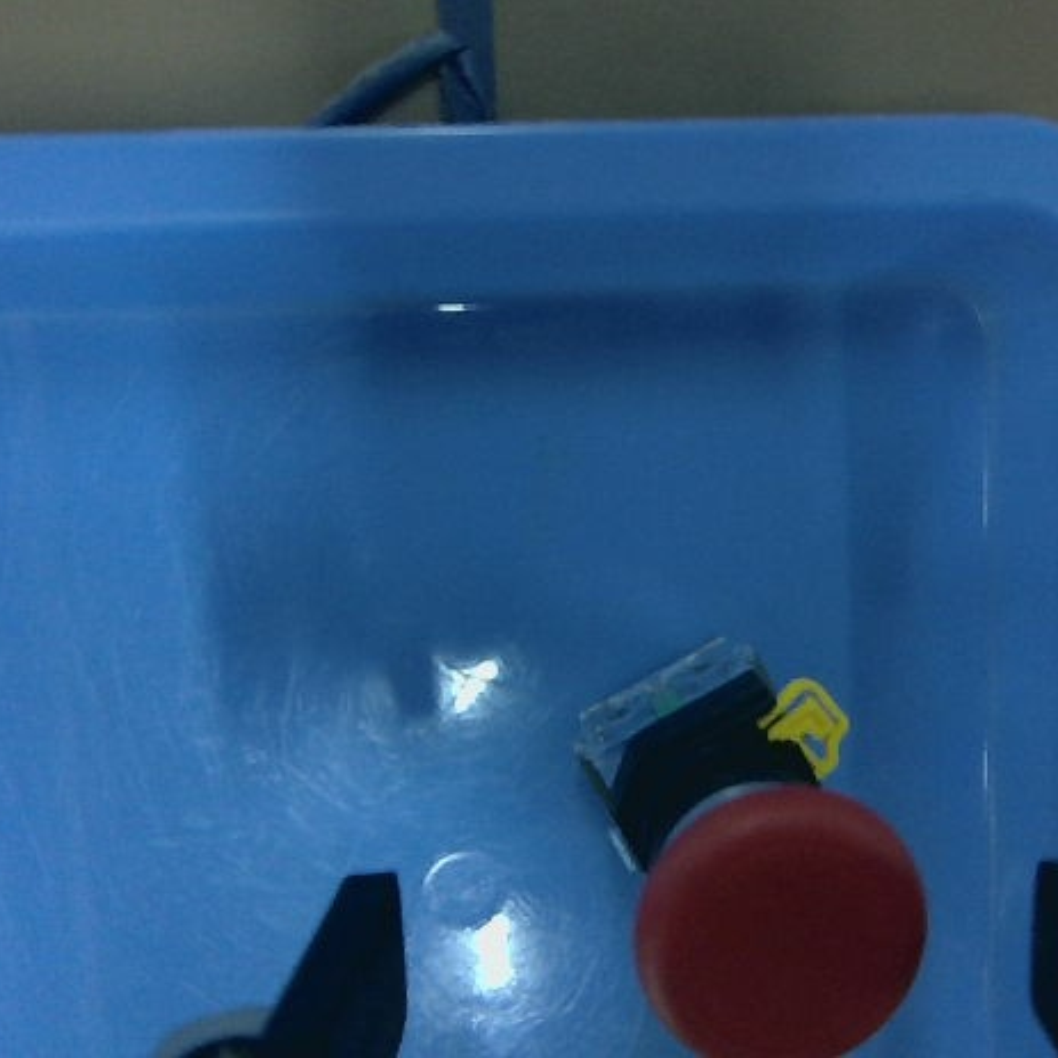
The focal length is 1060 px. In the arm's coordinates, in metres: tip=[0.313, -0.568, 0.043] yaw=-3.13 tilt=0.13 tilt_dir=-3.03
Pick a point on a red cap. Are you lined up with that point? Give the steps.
Red cap: at (782, 919)
Where the gripper would land: (710, 893)
Gap right in the picture ≈ 0.002 m
Gap up in the picture ≈ 0.014 m (measured in the arm's xy plane; from this camera angle, the point appears below the landing spot)
Picture right, in the arm's axes = (cos(yaw), sin(yaw)) = (cos(-3.13), sin(-3.13)) = (-1.000, -0.012)
Picture up, in the arm's axes = (-sin(yaw), cos(yaw)) = (0.012, -1.000)
Move = gap right × picture right + gap up × picture up = 0.002 × (-1.000, -0.012) + 0.014 × (0.012, -1.000) = (-0.002, -0.014) m
New position = tip + move = (0.313, -0.568) + (-0.002, -0.014) = (0.311, -0.582) m
Length of the move = √((-0.002)² + (-0.014)²) = 0.014 m
Lined up (within 0.02 m)? 0.014 < 0.02, so yes
